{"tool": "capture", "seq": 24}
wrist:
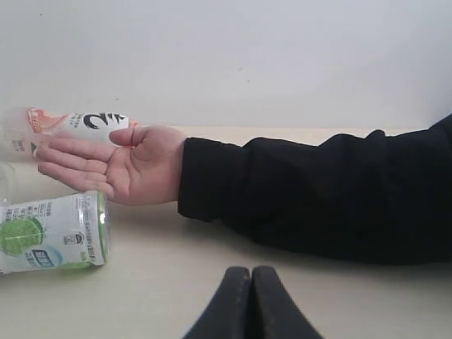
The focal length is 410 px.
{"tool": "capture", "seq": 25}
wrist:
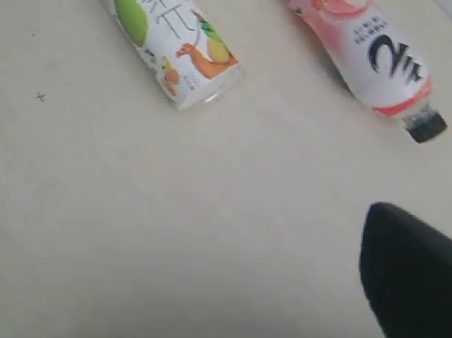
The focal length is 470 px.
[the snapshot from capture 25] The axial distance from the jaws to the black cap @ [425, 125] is 29.1 cm.
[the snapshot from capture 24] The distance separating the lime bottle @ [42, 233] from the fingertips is 28.7 cm.
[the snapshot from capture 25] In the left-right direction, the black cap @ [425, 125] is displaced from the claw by 22.5 cm to the right.
